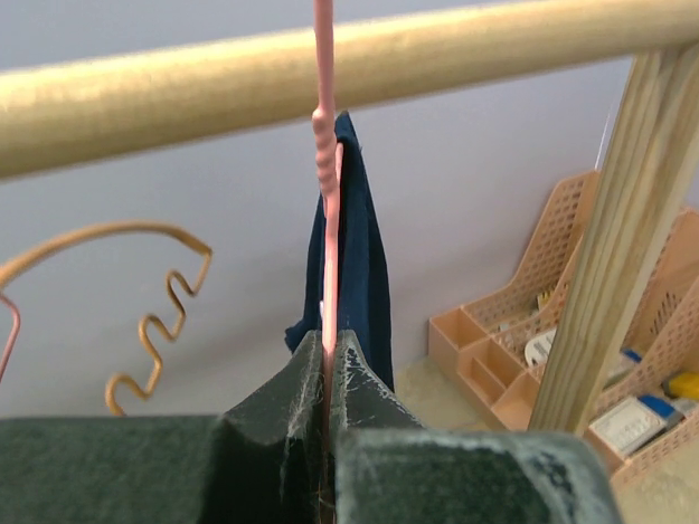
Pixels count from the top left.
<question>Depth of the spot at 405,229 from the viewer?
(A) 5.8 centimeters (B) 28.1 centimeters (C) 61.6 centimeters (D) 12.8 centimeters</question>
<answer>C</answer>
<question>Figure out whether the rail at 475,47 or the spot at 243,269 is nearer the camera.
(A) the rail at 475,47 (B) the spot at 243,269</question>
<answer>A</answer>
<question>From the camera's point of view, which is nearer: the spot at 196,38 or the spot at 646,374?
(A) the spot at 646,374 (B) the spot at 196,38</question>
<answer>B</answer>
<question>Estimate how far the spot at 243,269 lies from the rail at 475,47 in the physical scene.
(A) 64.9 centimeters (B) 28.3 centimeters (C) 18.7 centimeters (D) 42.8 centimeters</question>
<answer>D</answer>
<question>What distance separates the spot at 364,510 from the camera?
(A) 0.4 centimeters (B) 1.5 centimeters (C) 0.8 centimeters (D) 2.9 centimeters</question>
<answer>D</answer>
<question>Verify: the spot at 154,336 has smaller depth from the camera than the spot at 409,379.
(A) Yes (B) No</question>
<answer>A</answer>
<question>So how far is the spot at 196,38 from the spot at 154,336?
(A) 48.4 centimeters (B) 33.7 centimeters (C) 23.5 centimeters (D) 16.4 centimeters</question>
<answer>B</answer>
